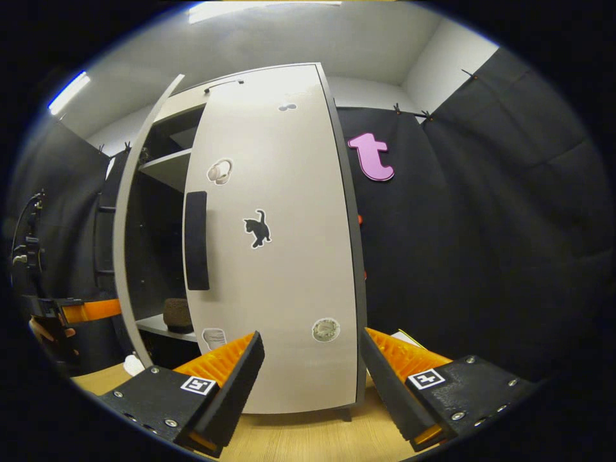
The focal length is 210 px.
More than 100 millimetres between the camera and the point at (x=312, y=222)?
Yes
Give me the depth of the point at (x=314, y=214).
305 millimetres
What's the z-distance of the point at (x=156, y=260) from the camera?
464 millimetres
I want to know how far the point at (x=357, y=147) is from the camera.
851 millimetres
